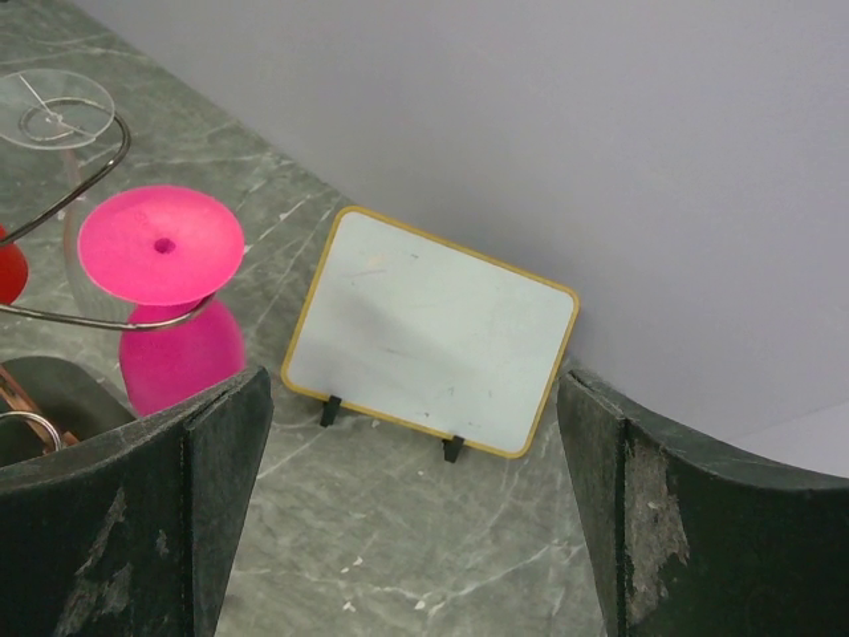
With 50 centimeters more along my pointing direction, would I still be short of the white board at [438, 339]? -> No.
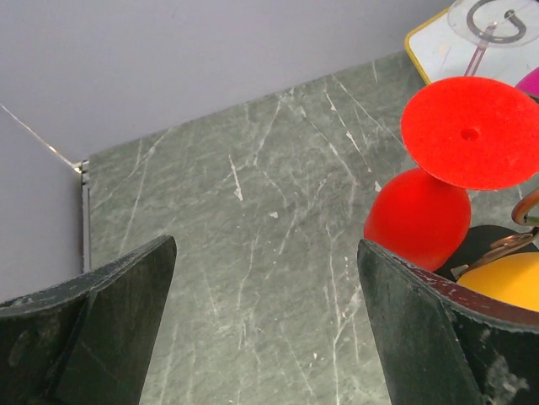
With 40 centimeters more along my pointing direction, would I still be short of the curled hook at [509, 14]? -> No.
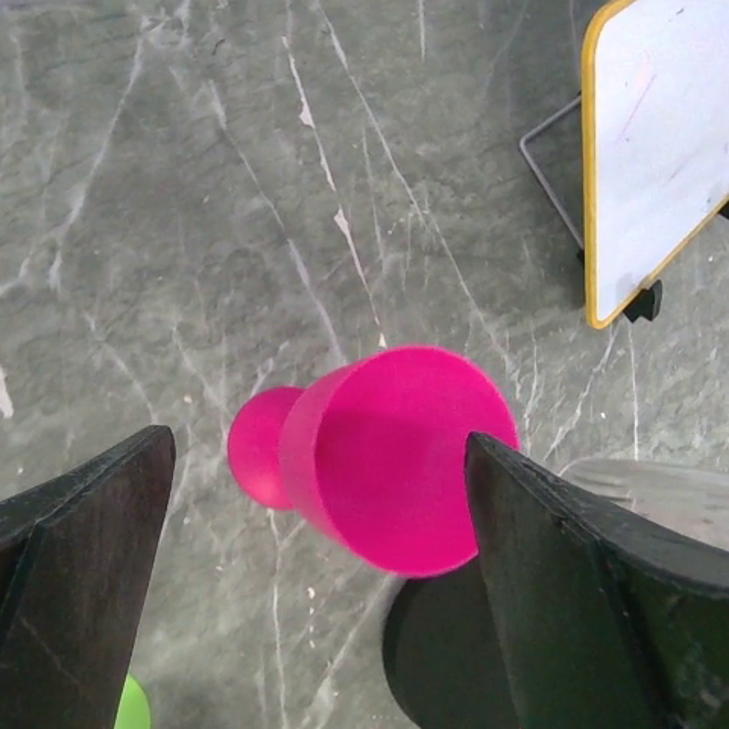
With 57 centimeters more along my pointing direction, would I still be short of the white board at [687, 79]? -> No.
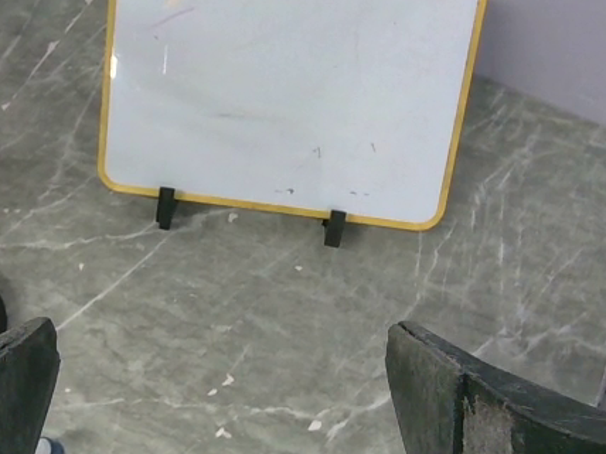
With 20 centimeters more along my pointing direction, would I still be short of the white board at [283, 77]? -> Yes.
